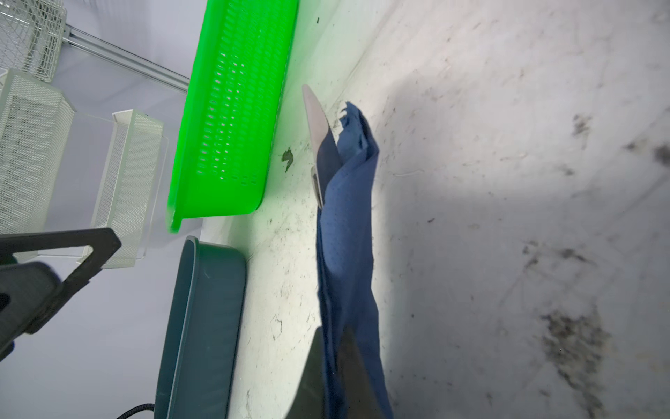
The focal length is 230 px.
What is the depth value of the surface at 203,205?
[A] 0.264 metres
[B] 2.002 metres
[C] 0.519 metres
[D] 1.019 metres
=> A
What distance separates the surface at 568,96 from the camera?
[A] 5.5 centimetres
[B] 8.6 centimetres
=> B
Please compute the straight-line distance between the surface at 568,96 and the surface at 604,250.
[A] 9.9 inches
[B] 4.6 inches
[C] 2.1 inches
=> C
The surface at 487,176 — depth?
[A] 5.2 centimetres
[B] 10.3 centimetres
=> B
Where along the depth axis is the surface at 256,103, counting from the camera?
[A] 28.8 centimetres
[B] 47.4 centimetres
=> A
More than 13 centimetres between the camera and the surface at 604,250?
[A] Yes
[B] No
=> B
